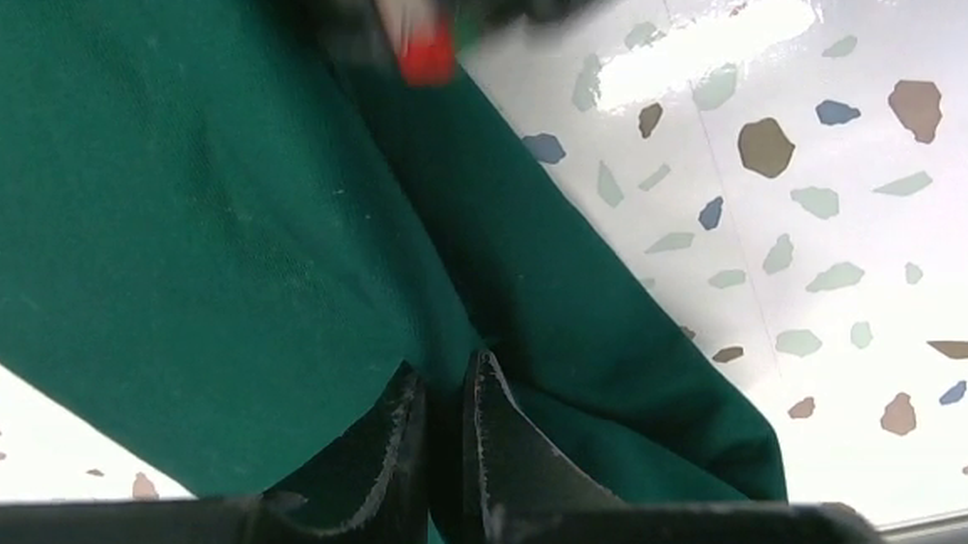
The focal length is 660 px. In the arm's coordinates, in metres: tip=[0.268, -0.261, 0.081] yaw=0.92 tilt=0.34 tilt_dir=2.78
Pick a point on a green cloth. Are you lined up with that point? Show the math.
Green cloth: at (207, 240)
Where the gripper would land: (480, 249)
Offset right in the picture ≈ -0.081 m
Offset up in the picture ≈ 0.001 m
Picture right, in the arm's axes = (cos(yaw), sin(yaw)) = (cos(0.92), sin(0.92)) = (0.606, 0.796)
Picture up, in the arm's axes = (-sin(yaw), cos(yaw)) = (-0.796, 0.606)
Move = offset right * picture right + offset up * picture up = -0.081 * (0.606, 0.796) + 0.001 * (-0.796, 0.606) = (-0.050, -0.064) m
New position = tip + move = (0.268, -0.261) + (-0.050, -0.064) = (0.218, -0.325) m
Distance to move = sqrt((-0.050)^2 + (-0.064)^2) = 0.081 m
Lined up (within 0.02 m)? 0.081 >= 0.02, so no
